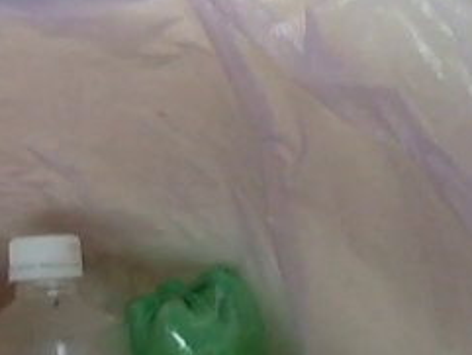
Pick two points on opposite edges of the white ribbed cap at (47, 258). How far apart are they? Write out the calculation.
True size ~ 2.9 cm
Edge pixels: (10, 258), (81, 258)
Size in the image = 81 - 10 = 71 px
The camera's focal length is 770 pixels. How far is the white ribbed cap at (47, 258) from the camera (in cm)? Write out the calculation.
Distance = focal length * true size / size in the image = 770 * 2.9 / 71 = 31.5 cm
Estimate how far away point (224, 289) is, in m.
0.348
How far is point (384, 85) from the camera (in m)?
0.166
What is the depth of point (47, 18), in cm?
22.4
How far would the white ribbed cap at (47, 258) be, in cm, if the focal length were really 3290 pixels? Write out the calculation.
Distance = focal length * true size / size in the image = 3290 * 2.9 / 71 = 134.4 cm
